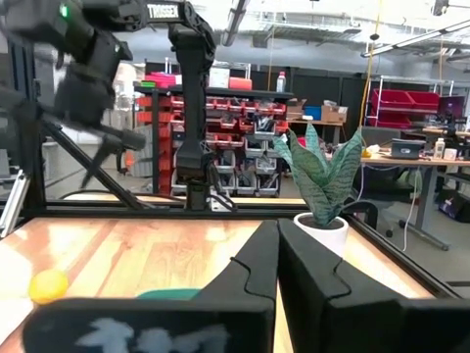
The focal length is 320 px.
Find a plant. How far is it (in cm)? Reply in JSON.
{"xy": [322, 176], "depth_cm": 49.6}
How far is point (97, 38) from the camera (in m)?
0.400
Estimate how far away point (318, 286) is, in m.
0.062
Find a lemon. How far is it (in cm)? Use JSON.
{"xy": [50, 282], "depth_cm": 39.9}
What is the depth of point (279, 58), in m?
4.857
